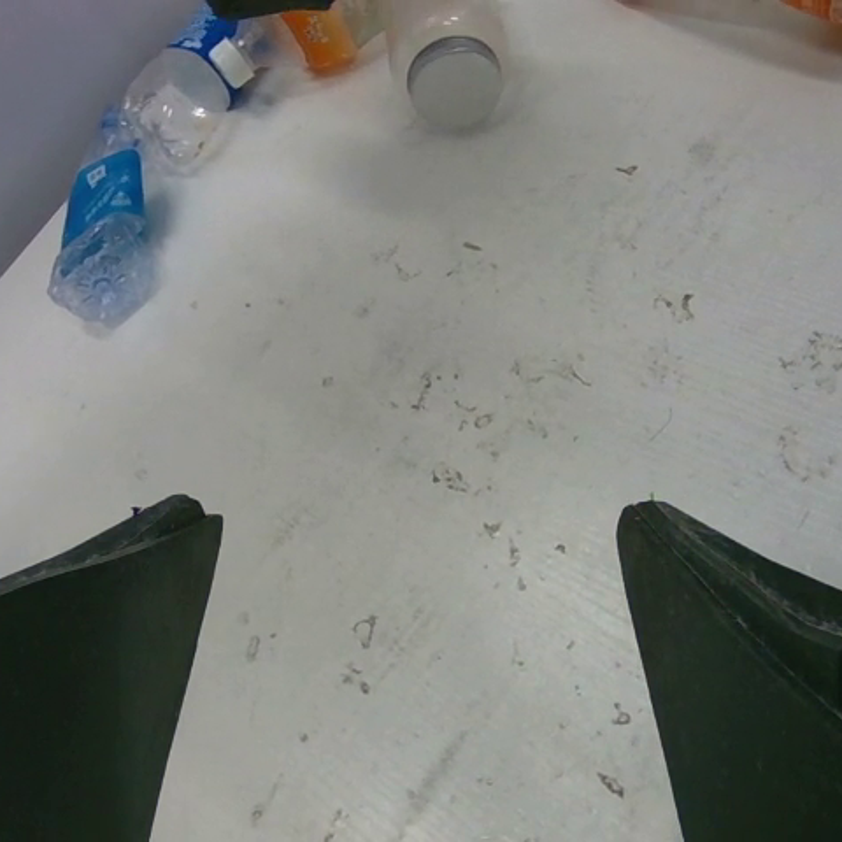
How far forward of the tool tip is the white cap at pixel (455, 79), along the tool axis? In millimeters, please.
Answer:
About 345 mm
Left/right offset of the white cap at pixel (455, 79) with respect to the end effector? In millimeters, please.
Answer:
17 mm to the right
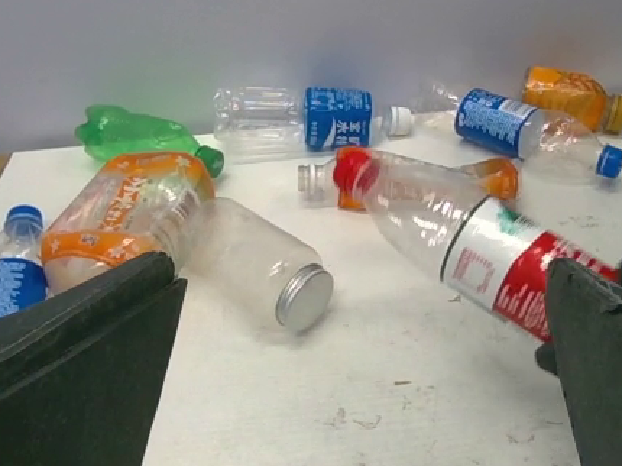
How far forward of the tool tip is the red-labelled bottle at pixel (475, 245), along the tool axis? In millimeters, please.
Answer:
About 129 mm
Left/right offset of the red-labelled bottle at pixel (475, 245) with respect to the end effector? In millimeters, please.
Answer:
59 mm to the right
